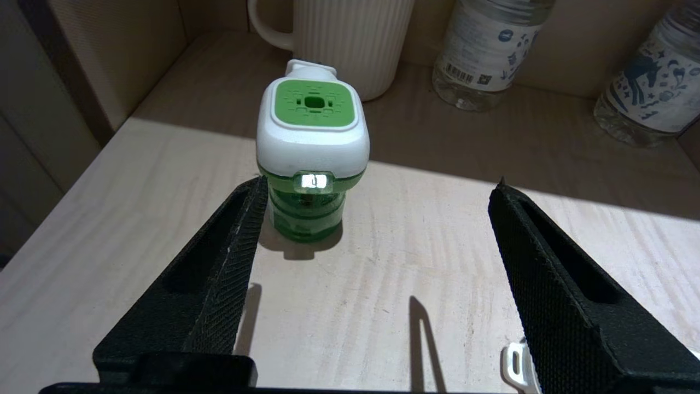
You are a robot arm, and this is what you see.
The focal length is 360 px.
Operator: Distance from camera to the spot at pixel (170, 60): does it exceed 200 millimetres?
Robot: Yes.
Operator: From where this photo was taken, how far away is the ribbed white mug at (350, 39)?
Robot: Roughly 262 millimetres.
Operator: Can you estimate how far the spot at pixel (143, 169) is from the spot at pixel (6, 322)?
Robot: Roughly 102 millimetres.
Operator: With the spot at pixel (218, 289) as zero, what's the depth of the spot at pixel (6, 322)?
Robot: Roughly 81 millimetres.
